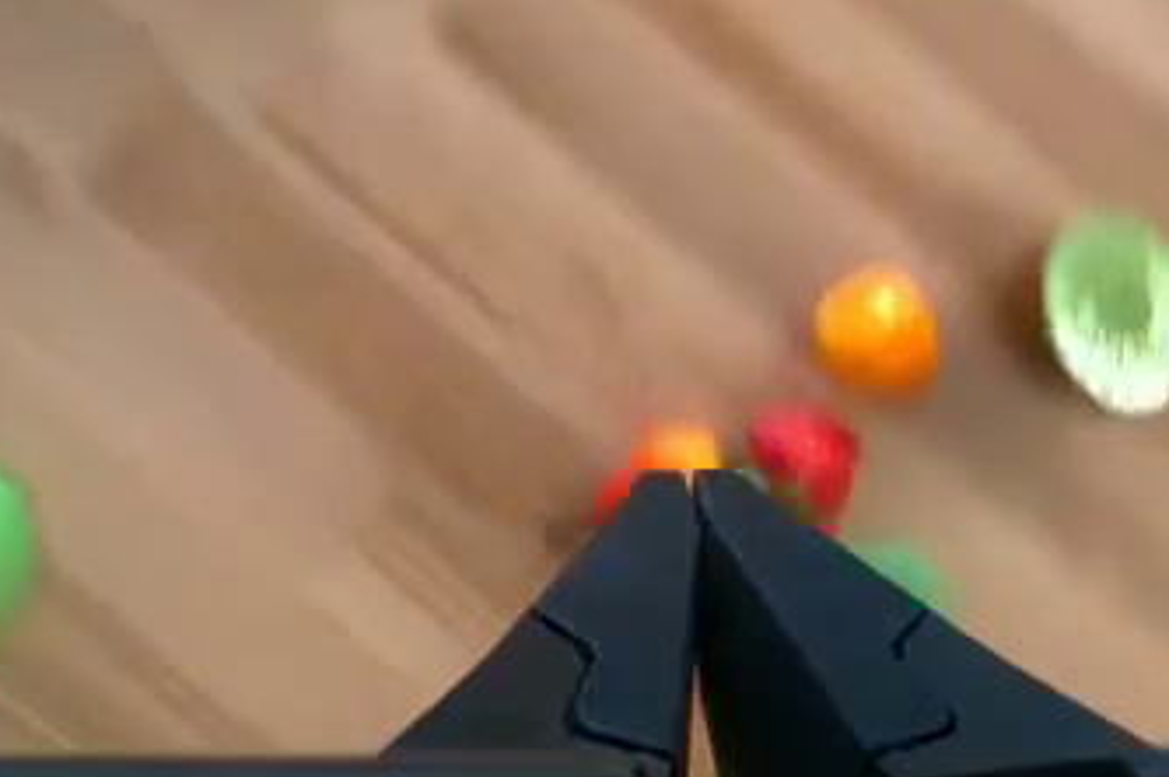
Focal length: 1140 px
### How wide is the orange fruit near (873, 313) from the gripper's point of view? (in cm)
3.1 centimetres

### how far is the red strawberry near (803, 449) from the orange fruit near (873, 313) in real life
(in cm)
3.9 centimetres

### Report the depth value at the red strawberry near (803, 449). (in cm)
28.4 centimetres

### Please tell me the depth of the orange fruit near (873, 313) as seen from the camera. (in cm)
28.9 centimetres

